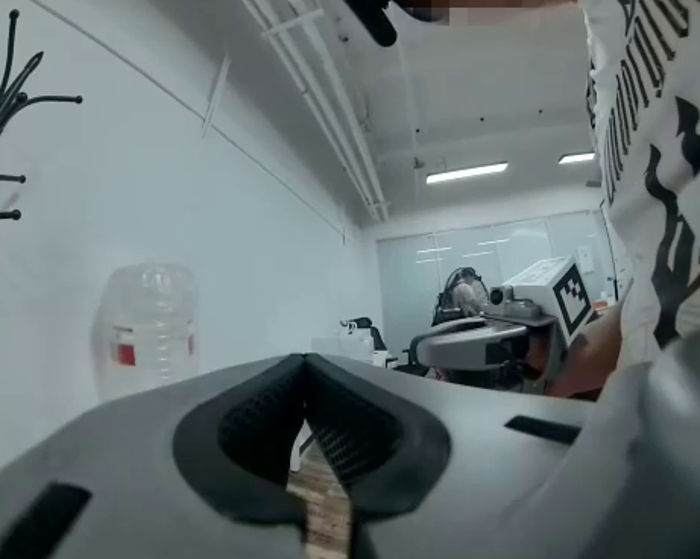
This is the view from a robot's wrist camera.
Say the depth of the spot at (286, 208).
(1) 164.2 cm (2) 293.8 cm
(1)
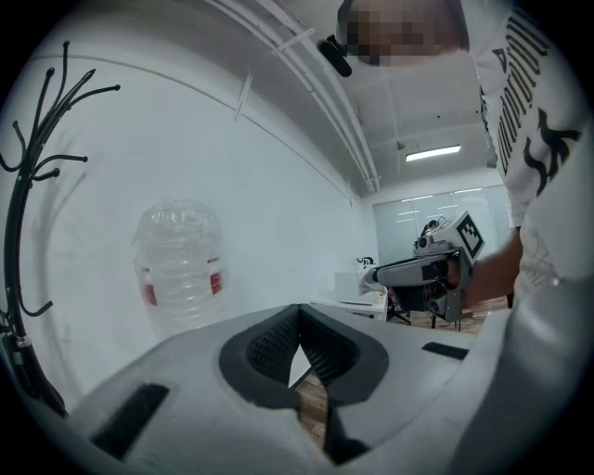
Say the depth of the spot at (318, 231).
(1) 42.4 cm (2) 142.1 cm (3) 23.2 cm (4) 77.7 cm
(2)
